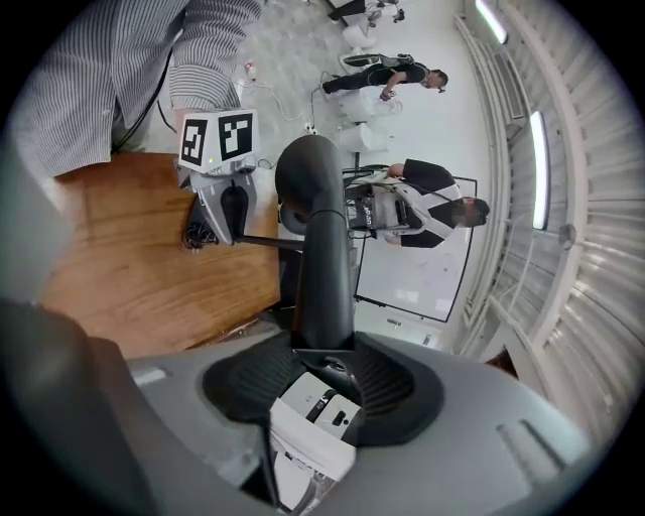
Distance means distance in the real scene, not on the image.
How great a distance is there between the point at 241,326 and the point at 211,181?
62.0cm

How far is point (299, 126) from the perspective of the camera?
145.3 cm

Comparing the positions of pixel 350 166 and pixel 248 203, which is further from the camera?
pixel 350 166

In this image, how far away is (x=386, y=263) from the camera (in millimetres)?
1322

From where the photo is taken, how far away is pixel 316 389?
53.66 inches

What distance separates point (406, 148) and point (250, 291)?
311.9cm

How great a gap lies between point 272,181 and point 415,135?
2.925m

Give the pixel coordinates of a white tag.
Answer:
[312,440]

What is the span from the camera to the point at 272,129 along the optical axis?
120.5 centimetres

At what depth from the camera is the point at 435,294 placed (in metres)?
1.115

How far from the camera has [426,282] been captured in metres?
1.147

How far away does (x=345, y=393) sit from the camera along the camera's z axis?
1445mm

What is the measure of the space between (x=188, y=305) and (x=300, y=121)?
204.9 centimetres

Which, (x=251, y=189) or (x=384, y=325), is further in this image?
(x=384, y=325)

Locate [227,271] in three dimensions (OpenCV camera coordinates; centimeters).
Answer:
(-34.1, 5.3, 48.5)

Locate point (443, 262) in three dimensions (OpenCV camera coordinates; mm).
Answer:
(968, 48, 1046)

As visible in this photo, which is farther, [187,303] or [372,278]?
[372,278]

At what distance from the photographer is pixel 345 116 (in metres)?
2.102
